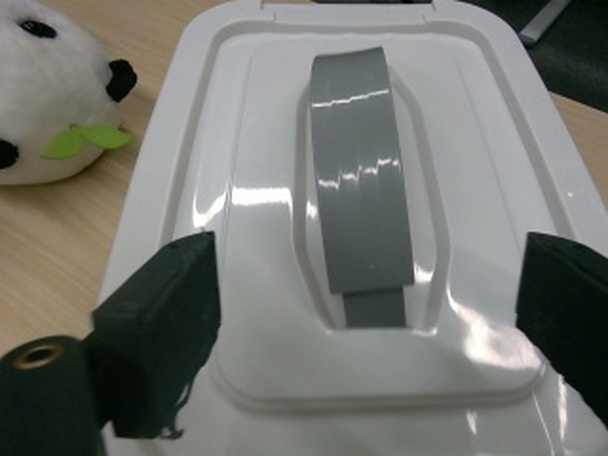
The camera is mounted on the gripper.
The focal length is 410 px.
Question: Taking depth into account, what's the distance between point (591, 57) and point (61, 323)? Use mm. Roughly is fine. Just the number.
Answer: 1807

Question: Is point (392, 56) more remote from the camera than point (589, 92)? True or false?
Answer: False.

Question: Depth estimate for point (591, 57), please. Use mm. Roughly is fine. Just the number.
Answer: 1430

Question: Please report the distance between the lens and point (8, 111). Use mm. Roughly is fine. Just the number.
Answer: 260

